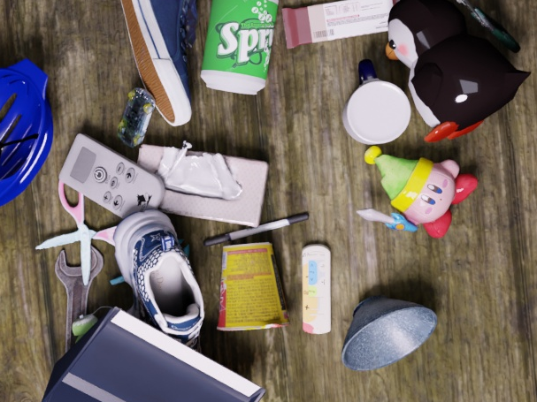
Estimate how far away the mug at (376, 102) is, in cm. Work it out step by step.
Edges: (369, 59), (369, 145)
Actual size ≈ 11.3 cm
Size in pixels = 145 - 59 = 86 px
Focal length ≈ 810 px
Depth = focal length * actual size / size in pixels = 810 * 11.3 / 86 = 106.4 cm
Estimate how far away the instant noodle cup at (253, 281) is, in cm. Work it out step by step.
Edges: (253, 243), (253, 329)
Actual size ≈ 11.8 cm
Size in pixels = 329 - 243 = 86 px
Depth = focal length * actual size / size in pixels = 810 * 11.8 / 86 = 111.1 cm
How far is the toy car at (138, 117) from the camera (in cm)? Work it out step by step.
Edges: (145, 89), (128, 146)
Actual size ≈ 8.2 cm
Size in pixels = sqrt((145 - 128)^2 + (146 - 89)^2) = 59 px
Depth = focal length * actual size / size in pixels = 810 * 8.2 / 59 = 112.6 cm
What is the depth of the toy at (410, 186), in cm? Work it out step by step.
Edges: (364, 161), (478, 182)
Actual size ≈ 15.4 cm
Size in pixels = sqrt((478 - 364)^2 + (182 - 161)^2) = 116 px
Depth = focal length * actual size / size in pixels = 810 * 15.4 / 116 = 107.5 cm
